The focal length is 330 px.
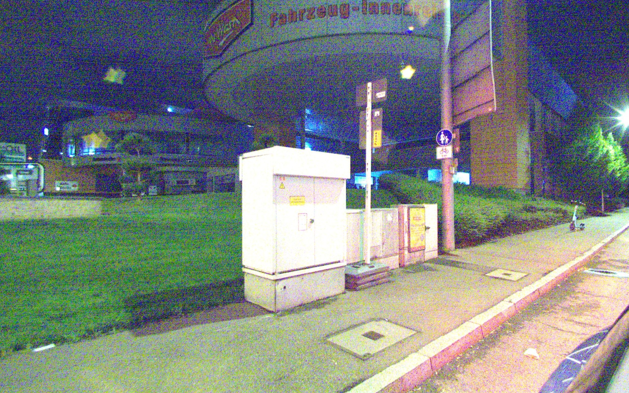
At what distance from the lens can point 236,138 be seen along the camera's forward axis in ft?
176

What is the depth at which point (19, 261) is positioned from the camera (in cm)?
441

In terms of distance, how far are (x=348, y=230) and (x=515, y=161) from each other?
77.3ft

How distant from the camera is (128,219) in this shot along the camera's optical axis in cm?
684

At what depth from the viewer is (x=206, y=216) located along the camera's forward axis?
8837mm

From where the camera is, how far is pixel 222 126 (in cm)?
5180

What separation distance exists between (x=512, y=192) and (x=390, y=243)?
743 inches

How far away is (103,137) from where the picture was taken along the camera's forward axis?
174 feet

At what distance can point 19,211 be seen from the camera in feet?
20.2

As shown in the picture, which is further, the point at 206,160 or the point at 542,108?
the point at 206,160

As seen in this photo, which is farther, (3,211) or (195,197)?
(195,197)

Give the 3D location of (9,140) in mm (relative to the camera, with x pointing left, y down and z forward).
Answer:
(45463, -8026, 48667)

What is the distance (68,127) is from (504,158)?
58931mm

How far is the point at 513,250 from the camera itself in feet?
27.3

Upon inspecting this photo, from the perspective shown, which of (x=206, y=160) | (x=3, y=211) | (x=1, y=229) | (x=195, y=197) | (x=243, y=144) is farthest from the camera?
(x=243, y=144)

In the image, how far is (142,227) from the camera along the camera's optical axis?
6.53 meters

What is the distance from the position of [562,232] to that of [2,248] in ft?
52.8

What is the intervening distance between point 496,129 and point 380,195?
16.0 m

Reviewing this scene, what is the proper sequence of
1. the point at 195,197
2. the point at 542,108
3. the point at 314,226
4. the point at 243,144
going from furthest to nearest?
the point at 243,144
the point at 542,108
the point at 195,197
the point at 314,226

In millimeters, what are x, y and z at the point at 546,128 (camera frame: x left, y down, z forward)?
(-24117, -6851, 34653)

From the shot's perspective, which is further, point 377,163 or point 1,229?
point 377,163

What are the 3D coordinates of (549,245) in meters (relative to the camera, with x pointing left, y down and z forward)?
(-6.50, 1.32, 9.22)

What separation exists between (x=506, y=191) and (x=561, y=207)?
299 cm
